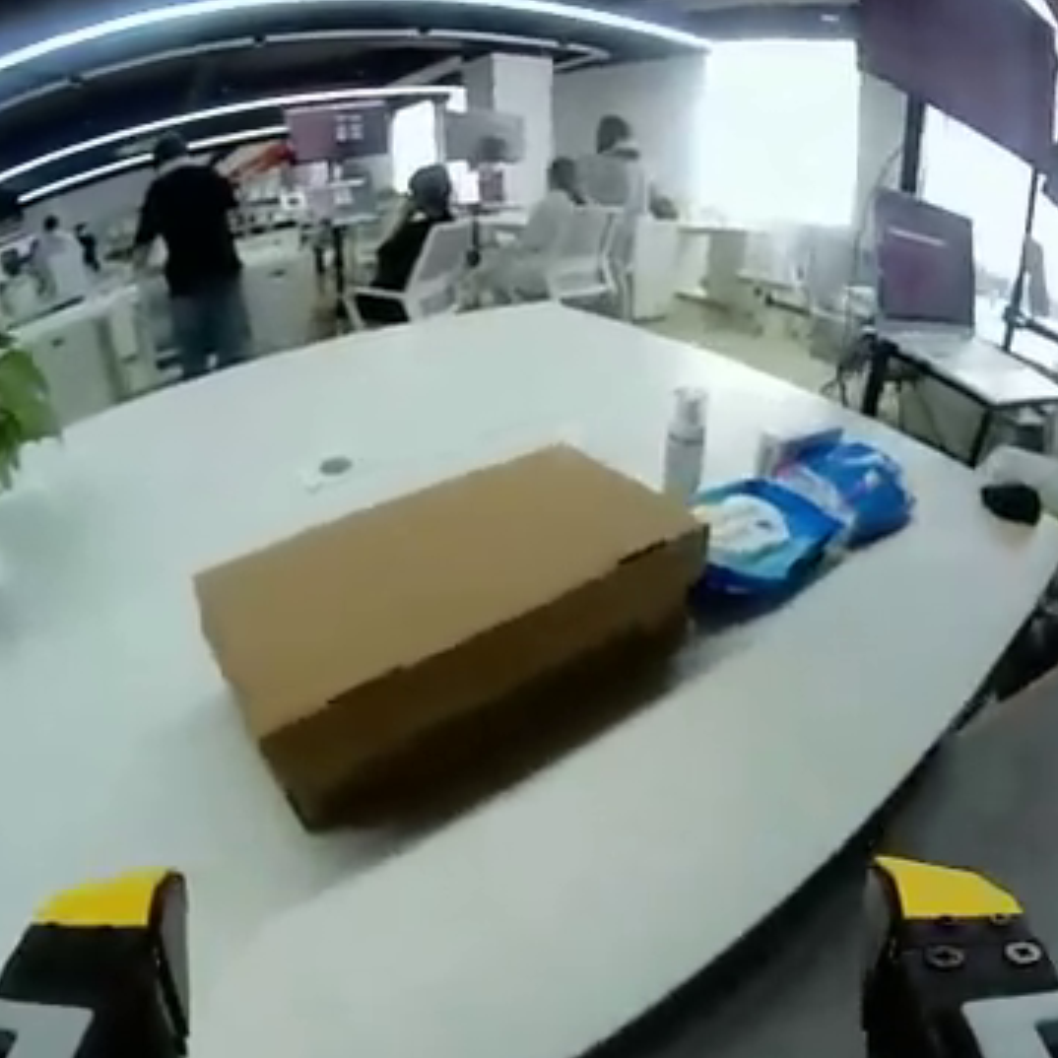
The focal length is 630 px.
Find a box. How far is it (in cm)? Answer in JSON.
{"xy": [424, 628], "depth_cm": 31.9}
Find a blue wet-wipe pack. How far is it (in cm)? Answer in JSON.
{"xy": [831, 500], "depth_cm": 53.0}
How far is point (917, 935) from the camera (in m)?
0.074
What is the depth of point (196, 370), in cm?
253.3
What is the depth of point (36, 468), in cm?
75.6
